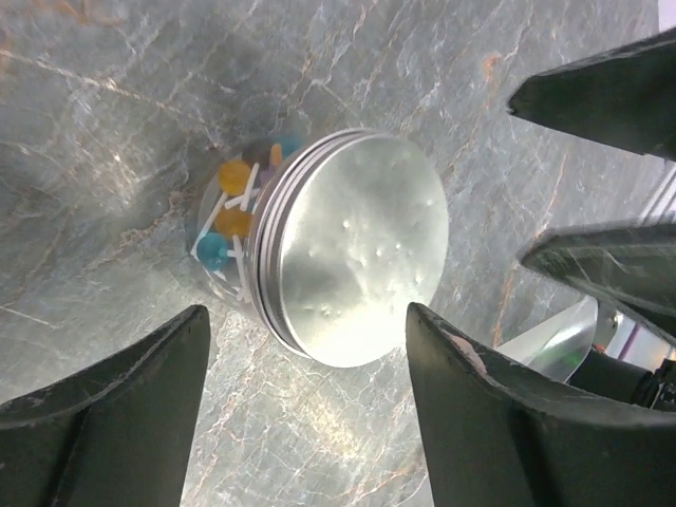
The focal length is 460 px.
Please estimate how far the silver lid at (353, 259) lies from the surface at (257, 348). (Unit: m) A rough figure will do. Reply in plain English.
=> 0.09 m
What's the extra depth of the surface at (611, 171) beyond the silver lid at (353, 259), in m? A rough figure will do. Reply in plain English.
=> The surface at (611, 171) sits 0.29 m further back.
Straight-line distance, the surface at (33, 254) to the surface at (431, 449), in m? A rough figure will do. Reply in plain English.
=> I get 0.14 m.
Estimate the camera's range to the surface at (220, 107). (Unit: m) A rough figure will do. Reply in plain English.
=> Approximately 0.18 m.
The surface at (216, 375) is further than the surface at (431, 449) by how much, in m? A rough figure will do. Reply in plain English.
=> Roughly 0.09 m.
What's the depth of the surface at (325, 386) in this frame, in m? A rough figure will do. Reply in plain English.
=> Approximately 0.25 m.
